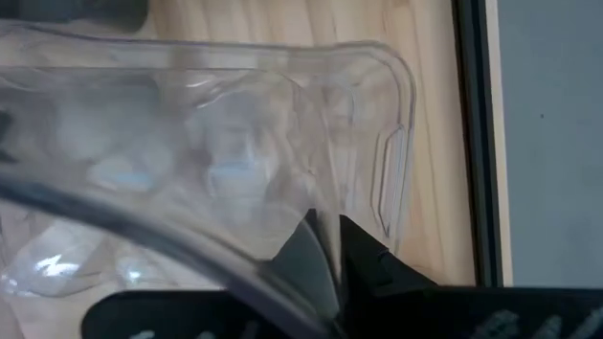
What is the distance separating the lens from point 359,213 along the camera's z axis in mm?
325

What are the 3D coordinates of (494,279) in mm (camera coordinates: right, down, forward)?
(217, 124, 347)

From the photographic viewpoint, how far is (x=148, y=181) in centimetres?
30.6

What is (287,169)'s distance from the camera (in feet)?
0.982

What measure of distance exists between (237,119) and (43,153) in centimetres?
20.3

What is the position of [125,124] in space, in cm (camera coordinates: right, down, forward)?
(-17.1, -4.4, 29.9)

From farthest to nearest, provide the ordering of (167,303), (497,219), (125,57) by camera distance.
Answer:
(497,219)
(125,57)
(167,303)

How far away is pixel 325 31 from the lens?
11.74 inches

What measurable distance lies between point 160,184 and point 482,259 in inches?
13.95

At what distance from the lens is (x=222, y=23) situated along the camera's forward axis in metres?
0.298

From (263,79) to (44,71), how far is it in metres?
0.215

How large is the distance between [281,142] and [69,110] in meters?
0.213

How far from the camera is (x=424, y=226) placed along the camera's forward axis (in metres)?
0.338

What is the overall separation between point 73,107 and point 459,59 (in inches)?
15.05

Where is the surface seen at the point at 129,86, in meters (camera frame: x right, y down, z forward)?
(-0.165, -0.079, 0.296)

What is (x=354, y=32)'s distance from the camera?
29.8 centimetres

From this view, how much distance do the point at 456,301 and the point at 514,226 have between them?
0.400 meters

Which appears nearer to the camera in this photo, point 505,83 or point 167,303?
point 167,303

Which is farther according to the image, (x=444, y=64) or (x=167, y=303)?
(x=444, y=64)

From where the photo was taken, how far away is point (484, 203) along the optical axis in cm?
33.3

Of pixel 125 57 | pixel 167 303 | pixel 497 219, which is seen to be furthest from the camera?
pixel 497 219

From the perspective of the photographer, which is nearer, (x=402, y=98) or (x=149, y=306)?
(x=149, y=306)

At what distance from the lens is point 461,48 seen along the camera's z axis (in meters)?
0.296
